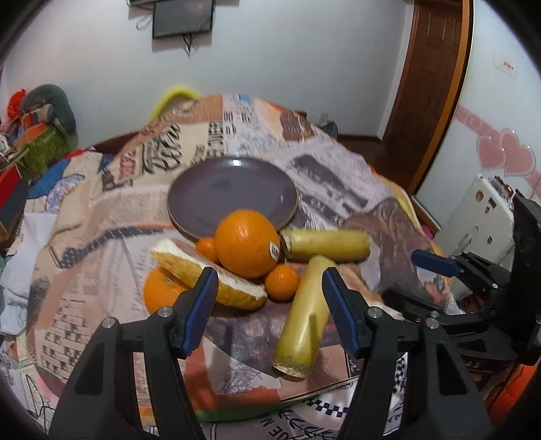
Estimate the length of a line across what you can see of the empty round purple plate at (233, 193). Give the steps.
Real size ≈ 19.5 cm
Edge pixels: (166, 204), (295, 187)
Apparent size = sqrt((295 - 166)^2 + (204 - 187)^2) = 130 px
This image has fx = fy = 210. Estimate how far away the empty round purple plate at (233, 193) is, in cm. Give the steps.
Depth = focal length * real size / apparent size = 210 * 19.5 / 130 = 31.5 cm
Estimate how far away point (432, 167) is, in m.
1.054
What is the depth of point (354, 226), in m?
0.292
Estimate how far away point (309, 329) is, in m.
0.150
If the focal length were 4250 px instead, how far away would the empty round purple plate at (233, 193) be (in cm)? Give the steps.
Depth = focal length * real size / apparent size = 4250 * 19.5 / 130 = 637.5 cm
